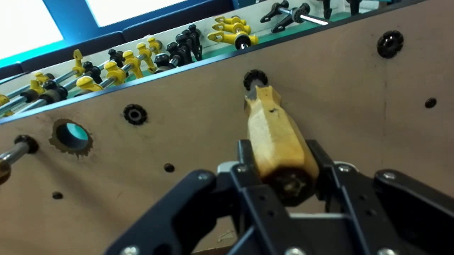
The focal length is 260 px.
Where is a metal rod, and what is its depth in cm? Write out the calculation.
Position in the image: (11, 156)
Opposite edges: (4, 160), (28, 144)
Size in pixels = √((28 - 4)² + (160 - 144)²) = 29 px
Actual size ≈ 3.2 cm
Distance from the camera = focal length · actual size / size in pixels = 260 · 3.2 / 29 = 28.7 cm
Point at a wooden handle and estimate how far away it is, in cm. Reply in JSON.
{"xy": [286, 164], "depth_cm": 13.3}
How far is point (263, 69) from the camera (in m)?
0.29
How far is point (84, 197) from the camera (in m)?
0.36
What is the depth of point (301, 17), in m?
0.61
